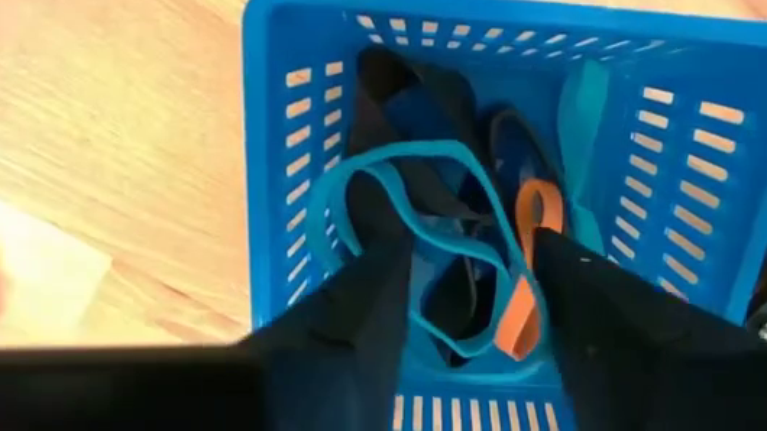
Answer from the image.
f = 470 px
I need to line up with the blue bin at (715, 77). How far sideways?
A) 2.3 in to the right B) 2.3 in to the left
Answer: A
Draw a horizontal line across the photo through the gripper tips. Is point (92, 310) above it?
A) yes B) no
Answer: B
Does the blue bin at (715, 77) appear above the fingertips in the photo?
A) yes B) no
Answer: A
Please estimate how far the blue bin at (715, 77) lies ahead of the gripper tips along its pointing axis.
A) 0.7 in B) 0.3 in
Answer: A
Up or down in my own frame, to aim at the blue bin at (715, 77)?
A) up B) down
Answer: A
